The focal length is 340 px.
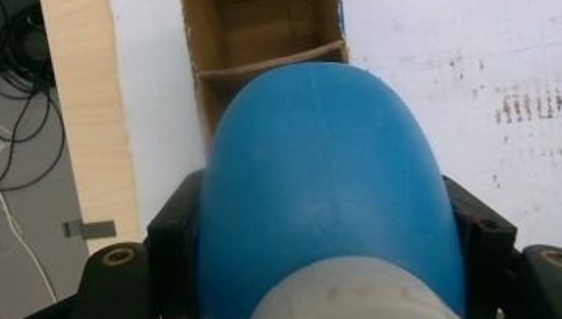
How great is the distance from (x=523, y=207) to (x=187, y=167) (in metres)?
0.388

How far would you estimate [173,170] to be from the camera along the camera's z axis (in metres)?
0.399

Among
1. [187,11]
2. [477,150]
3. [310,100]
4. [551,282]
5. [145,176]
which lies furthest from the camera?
[145,176]

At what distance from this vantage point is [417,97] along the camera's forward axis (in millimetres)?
373

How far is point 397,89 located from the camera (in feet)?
1.225

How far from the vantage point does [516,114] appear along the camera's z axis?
36.9 centimetres

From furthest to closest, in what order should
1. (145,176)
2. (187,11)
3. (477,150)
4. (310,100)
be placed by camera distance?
(145,176) → (477,150) → (187,11) → (310,100)

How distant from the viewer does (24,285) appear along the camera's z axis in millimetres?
1161

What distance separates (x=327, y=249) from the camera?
0.066m

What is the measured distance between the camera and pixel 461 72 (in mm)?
368

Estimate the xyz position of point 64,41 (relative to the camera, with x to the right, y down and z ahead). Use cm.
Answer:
(-25.8, -14.1, 40.5)

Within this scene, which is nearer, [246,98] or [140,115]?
[246,98]

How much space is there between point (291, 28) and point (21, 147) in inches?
45.12

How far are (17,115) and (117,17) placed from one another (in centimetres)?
97.4

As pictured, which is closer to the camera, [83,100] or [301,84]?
[301,84]

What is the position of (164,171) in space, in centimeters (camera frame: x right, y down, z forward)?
(-13.8, 1.5, 40.1)

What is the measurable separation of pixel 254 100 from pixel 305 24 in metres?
0.310

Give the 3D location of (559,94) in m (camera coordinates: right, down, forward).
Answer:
(0.303, -0.071, 0.366)

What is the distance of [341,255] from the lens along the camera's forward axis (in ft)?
0.215

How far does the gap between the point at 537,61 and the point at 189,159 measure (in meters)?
0.401

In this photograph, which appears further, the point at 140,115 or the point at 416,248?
the point at 140,115

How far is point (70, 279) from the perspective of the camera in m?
1.147

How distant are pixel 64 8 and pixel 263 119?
1.437ft
